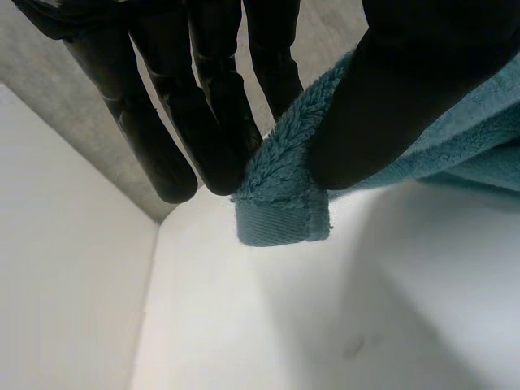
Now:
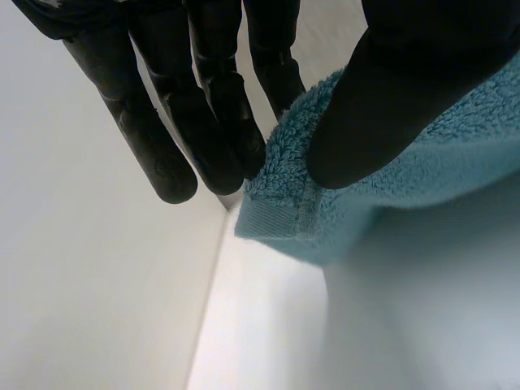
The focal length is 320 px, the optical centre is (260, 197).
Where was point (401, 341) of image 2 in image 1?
[300, 317]
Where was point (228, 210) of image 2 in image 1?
[159, 223]
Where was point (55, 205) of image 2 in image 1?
out of view
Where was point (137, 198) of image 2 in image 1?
[52, 230]
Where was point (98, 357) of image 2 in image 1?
out of view
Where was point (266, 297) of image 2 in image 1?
[195, 302]
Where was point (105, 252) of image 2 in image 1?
[20, 291]
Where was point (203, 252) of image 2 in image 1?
[134, 270]
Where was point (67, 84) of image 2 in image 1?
out of view
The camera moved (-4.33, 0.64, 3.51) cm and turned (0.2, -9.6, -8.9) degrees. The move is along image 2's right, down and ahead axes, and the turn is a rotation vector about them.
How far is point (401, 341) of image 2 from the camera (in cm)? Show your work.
Same point in image 1: (300, 317)
Lens distortion: small
With the camera's turn undone = (300, 317) rotated by (-0.2, 9.6, 8.9) degrees = (336, 331)
Parallax in x = 336 − 401 = -65 px
Pixels from centre = 336 − 260 = 76 px
Depth = (focal length × move right − pixels from centre × move ahead) ÷ parallax = (320 × (-4.33) − 76 × 3.51) ÷ (-65) = (-1385.6 − 266.76) ÷ (-65) = -1652.36 ÷ (-65) = 25.4 cm
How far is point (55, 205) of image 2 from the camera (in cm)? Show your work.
Same point in image 1: out of view, so can't triangulate
Depth by eye ≈ 33.6 cm
